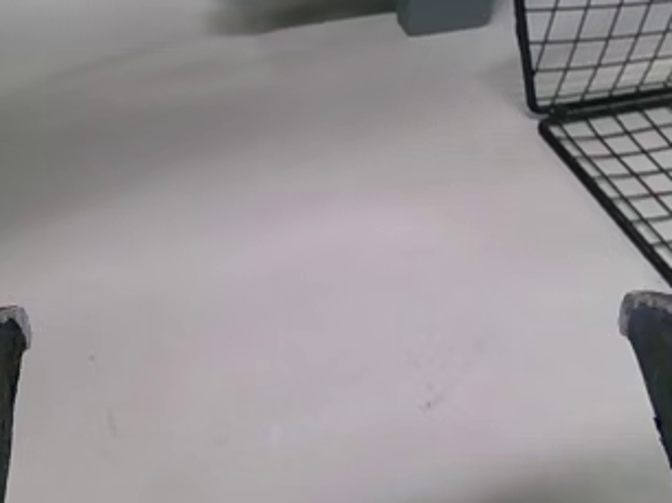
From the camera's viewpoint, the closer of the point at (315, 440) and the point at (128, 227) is the point at (315, 440).
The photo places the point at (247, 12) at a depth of 15.8 inches.
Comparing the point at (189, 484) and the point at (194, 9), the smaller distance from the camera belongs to the point at (189, 484).
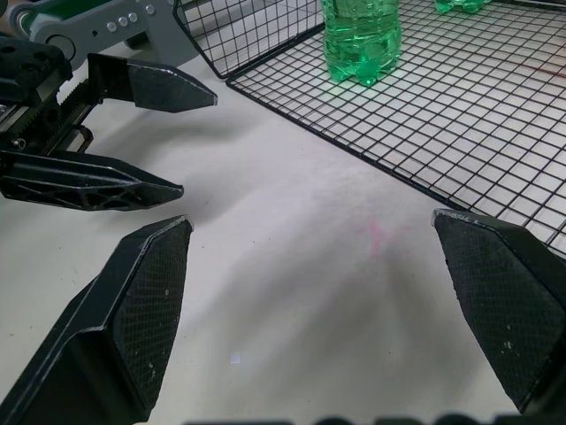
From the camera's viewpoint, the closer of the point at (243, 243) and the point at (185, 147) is the point at (243, 243).
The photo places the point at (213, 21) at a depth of 14.9 inches.
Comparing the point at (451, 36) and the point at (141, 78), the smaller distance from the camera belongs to the point at (141, 78).
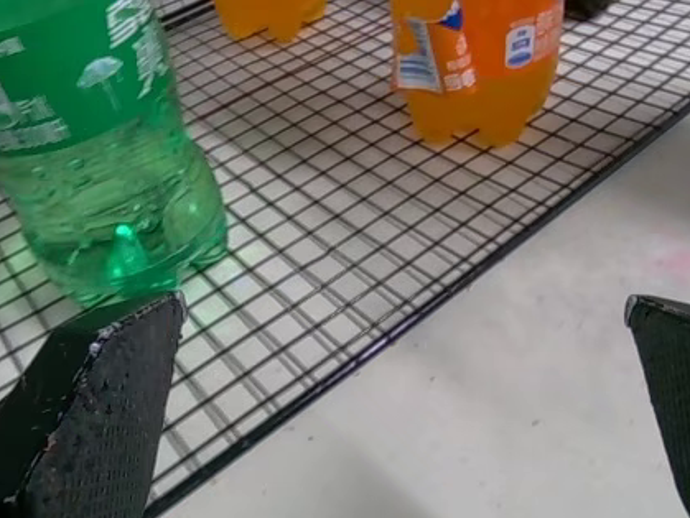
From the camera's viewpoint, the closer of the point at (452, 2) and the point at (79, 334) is the point at (79, 334).
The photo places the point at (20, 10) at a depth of 5.9 inches.
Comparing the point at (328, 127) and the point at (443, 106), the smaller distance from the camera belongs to the point at (443, 106).
